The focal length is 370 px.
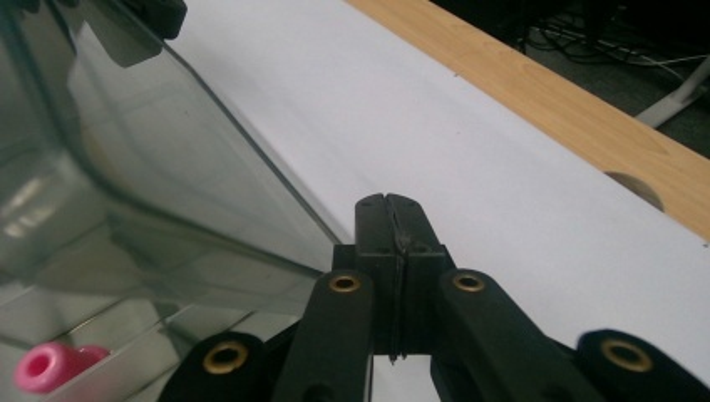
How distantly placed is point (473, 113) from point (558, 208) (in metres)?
0.10

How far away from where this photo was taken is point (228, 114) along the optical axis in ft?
0.92

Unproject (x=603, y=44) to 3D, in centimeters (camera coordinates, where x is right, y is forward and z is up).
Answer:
(103.6, 150.1, 65.0)

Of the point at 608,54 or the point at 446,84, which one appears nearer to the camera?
the point at 446,84

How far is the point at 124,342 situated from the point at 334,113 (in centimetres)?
19.6

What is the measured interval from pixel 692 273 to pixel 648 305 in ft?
0.12

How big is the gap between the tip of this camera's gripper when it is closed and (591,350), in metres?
0.07

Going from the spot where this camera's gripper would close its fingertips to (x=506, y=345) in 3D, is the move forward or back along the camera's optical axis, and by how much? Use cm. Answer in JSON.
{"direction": "back", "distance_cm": 5.8}

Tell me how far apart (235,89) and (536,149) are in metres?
0.23

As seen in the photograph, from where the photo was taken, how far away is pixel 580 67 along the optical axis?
142.7 cm

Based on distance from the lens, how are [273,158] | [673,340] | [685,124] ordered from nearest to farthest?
[673,340]
[273,158]
[685,124]

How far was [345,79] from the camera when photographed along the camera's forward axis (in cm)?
30.2

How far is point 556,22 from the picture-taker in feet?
5.18

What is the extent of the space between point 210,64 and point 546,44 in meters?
1.61

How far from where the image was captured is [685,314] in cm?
19.1

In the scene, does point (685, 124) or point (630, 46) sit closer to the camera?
point (685, 124)

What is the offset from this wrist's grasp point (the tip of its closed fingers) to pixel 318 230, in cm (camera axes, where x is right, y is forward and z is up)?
(-3.0, 10.8, -1.1)

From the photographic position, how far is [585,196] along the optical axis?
234 millimetres

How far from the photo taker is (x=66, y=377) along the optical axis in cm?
14.0

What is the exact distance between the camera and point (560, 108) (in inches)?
12.24

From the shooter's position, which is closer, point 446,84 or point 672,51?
point 446,84

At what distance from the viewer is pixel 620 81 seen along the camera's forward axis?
1378 mm

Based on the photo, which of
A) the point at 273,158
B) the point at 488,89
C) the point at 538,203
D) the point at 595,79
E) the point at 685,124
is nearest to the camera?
the point at 538,203

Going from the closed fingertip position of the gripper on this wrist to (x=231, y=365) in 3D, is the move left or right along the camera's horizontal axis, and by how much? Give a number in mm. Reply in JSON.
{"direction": "left", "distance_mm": 27}

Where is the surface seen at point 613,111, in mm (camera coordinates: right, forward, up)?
(222, 309, 77)

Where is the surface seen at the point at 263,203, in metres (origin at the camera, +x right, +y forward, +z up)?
(-0.057, 0.230, -0.002)

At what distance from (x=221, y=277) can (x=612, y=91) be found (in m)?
1.61
